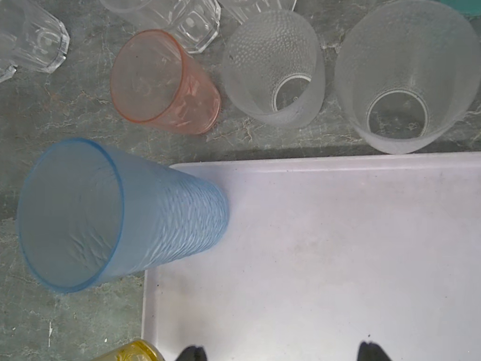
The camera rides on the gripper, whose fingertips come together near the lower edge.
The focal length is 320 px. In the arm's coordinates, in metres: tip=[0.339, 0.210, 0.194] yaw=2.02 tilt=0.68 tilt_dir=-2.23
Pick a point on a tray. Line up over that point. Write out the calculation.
Tray: pixel (468, 260)
Where the gripper would land: (351, 272)
Gap right in the picture ≈ 0.088 m
Gap up in the picture ≈ 0.011 m
Picture right, in the arm's axes = (cos(yaw), sin(yaw)) = (cos(2.02), sin(2.02)) = (-0.434, 0.901)
Picture up, in the arm's axes = (-sin(yaw), cos(yaw)) = (-0.901, -0.434)
Move = gap right × picture right + gap up × picture up = 0.088 × (-0.434, 0.901) + 0.011 × (-0.901, -0.434) = (-0.048, 0.075) m
Target = tip + move = (0.339, 0.210) + (-0.048, 0.075) = (0.291, 0.285) m
Length of the move = √((-0.048)² + 0.075²) = 0.089 m
Already lined up (within 0.02 m)? 0.089 ≥ 0.02, so no
